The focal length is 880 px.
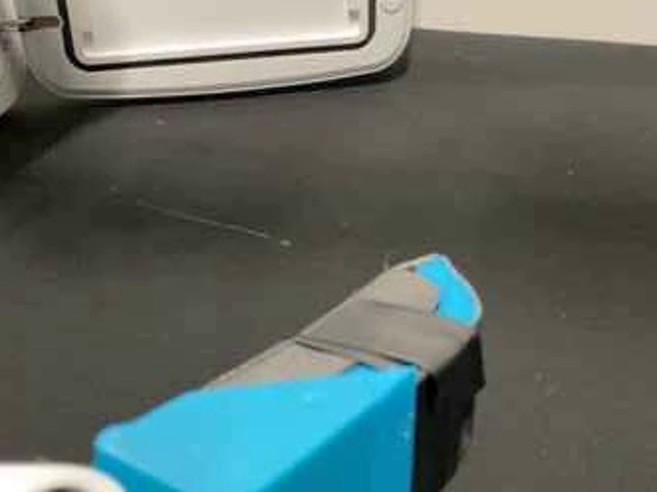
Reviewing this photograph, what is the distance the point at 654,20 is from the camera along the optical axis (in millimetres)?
676

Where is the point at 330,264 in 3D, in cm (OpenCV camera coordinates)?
(0.1, 0.9, 42.7)

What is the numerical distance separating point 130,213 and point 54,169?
78 millimetres

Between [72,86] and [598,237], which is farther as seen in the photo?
[72,86]

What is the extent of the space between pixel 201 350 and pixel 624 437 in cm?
16.7

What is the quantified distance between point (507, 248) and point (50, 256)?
0.23 metres

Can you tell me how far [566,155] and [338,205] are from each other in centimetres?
14.5

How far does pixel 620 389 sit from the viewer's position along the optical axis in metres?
0.35

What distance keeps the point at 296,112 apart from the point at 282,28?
0.07 m

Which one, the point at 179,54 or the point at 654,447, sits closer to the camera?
the point at 654,447

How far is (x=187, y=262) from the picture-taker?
1.415ft

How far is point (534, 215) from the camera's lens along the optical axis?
464 millimetres

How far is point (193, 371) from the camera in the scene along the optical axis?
35.9cm

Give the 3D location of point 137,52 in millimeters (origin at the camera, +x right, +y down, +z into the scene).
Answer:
(-131, -133, 599)

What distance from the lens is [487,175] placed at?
0.51 metres

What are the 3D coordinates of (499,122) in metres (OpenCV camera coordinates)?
(0.109, -0.080, 0.567)

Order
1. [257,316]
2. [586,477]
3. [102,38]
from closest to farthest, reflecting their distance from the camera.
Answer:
[586,477], [257,316], [102,38]

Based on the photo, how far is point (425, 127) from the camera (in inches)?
22.21

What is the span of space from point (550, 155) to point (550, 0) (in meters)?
0.22

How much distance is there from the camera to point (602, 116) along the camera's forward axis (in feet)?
1.88

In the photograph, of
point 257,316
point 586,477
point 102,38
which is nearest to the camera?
point 586,477

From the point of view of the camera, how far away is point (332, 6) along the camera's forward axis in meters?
0.62

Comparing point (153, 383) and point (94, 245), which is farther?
point (94, 245)
